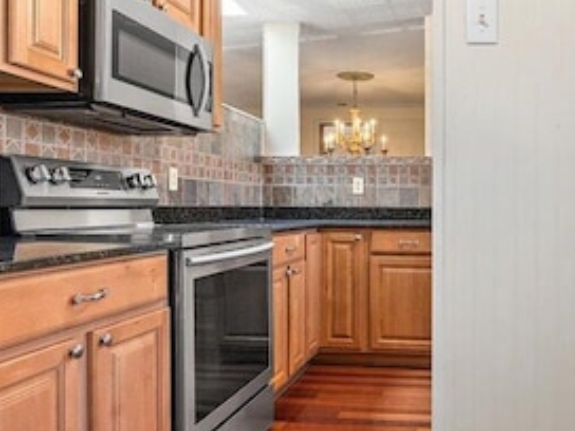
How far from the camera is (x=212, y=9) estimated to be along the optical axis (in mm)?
3812

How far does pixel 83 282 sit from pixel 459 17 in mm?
1040

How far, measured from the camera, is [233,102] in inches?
420

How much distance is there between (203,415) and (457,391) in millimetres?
1035

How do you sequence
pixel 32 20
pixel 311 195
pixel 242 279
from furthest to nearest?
pixel 311 195 > pixel 242 279 > pixel 32 20

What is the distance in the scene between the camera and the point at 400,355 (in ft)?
15.4

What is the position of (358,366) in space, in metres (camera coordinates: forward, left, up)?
(4.80, -0.43, -0.93)

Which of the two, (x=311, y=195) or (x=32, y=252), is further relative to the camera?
(x=311, y=195)

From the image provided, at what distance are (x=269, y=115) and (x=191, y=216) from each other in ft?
5.65

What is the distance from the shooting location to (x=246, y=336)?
3.06 meters

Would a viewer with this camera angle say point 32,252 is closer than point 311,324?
Yes

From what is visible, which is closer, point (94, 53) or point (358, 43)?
point (94, 53)

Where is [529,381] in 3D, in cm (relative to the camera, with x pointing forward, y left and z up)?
(174, -56, -38)

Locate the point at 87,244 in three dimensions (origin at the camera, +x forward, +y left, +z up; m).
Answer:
(2.12, 0.50, -0.08)

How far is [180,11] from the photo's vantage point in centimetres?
343

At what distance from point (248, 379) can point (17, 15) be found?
1.49m

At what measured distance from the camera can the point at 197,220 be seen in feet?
14.1

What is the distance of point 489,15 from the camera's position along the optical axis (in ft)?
5.89

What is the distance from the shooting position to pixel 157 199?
3.54m

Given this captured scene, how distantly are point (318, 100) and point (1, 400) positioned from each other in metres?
9.39

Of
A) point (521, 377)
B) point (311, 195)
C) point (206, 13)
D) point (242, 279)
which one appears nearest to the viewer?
point (521, 377)

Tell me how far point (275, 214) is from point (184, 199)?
4.62 feet

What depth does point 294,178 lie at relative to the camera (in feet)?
18.0
